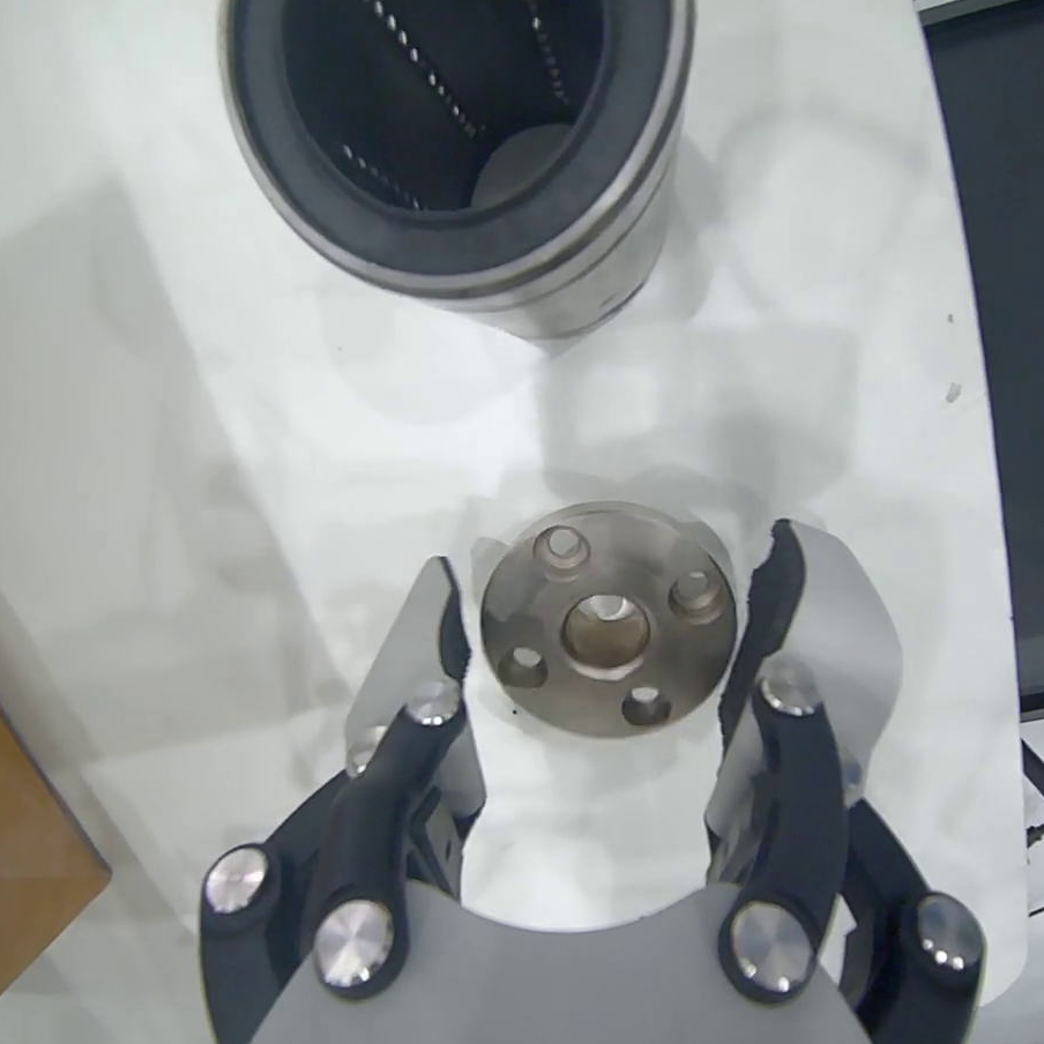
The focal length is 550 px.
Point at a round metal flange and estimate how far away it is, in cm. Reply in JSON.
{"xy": [606, 639], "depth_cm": 11.8}
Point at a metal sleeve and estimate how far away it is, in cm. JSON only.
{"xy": [629, 207], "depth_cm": 5.9}
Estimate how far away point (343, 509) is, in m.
0.14
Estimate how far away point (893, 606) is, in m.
0.13
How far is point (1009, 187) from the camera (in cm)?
56.0
